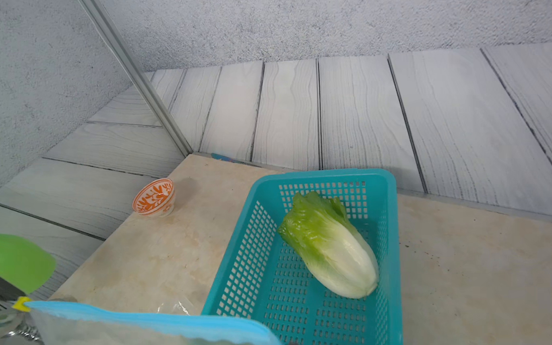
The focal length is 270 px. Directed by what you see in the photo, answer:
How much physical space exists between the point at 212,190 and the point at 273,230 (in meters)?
0.27

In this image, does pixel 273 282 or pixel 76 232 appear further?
pixel 76 232

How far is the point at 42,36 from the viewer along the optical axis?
0.65 m

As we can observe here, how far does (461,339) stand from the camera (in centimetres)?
32.8

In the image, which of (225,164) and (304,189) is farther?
(225,164)

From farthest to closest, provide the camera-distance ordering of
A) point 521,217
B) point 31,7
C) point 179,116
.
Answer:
point 179,116 > point 31,7 > point 521,217

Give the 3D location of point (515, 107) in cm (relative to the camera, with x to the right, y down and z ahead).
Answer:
(32.3, -8.1, 35.6)

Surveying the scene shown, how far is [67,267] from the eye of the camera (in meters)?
0.70

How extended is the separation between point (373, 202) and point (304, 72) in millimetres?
263

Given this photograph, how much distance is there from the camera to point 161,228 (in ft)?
2.25

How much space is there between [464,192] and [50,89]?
900mm

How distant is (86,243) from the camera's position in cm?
73.5

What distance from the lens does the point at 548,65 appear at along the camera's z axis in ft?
1.04

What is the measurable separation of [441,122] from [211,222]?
0.50 meters

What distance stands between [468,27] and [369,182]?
0.758ft

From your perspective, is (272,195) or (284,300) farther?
(272,195)

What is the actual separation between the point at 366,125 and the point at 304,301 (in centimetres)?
31.8

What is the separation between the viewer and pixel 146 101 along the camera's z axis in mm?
812

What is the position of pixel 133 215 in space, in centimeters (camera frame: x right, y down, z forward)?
(-39.4, 11.4, 76.2)

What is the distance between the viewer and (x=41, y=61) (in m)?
0.65

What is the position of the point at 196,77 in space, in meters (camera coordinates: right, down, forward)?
(-0.195, -0.215, 0.699)

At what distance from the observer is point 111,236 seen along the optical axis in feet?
2.38

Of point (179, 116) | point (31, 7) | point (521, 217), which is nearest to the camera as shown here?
point (521, 217)
